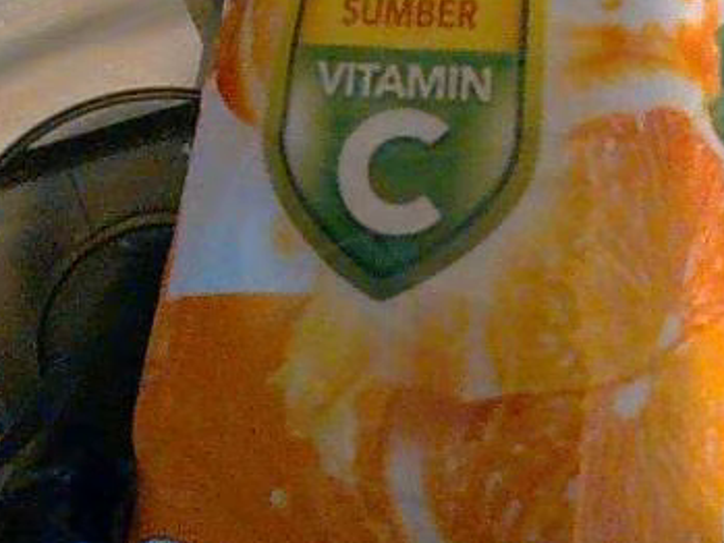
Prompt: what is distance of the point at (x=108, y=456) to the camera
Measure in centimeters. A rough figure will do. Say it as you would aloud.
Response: Six centimetres.

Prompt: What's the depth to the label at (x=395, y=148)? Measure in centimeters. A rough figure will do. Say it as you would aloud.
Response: Six centimetres.

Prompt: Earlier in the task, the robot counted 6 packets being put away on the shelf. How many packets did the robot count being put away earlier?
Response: 6 packets

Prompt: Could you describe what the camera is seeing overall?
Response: A brightly printed package fills most of the view, with pictures of fruit and a shield-shaped badge with writing on it. Behind it on the left is a dark object with curved edges, and a pale surface shows in the top left corner. The picture is a little grainy and blurry.

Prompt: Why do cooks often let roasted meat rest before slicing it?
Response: Resting helps the meat keep more of its juices when it is cut.

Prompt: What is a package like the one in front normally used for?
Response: It is normally used to hold and protect a food or drink product until someone wants it.

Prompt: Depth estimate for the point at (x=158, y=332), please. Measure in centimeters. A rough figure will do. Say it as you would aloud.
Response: Seven centimetres.

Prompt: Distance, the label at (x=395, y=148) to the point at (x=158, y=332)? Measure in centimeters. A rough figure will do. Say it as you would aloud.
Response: Two centimetres.

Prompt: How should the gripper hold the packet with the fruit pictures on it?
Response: Gently, without squeezing or puncturing it.

